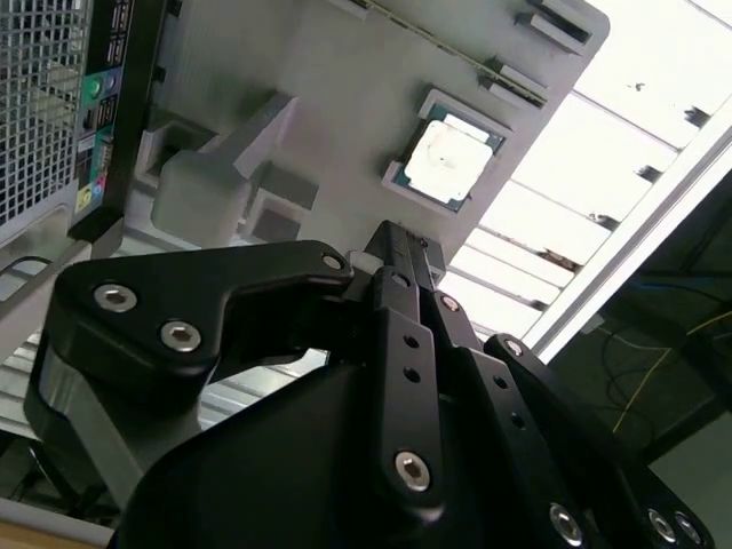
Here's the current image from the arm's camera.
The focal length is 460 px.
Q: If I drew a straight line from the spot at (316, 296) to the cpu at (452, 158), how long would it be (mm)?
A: 186 mm.
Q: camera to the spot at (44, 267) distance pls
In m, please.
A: 0.256 m.
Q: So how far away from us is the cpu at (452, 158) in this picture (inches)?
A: 10.7 in.
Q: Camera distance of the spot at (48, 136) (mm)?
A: 214 mm.
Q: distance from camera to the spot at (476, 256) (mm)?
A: 330 mm.
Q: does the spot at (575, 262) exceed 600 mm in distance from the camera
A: No.
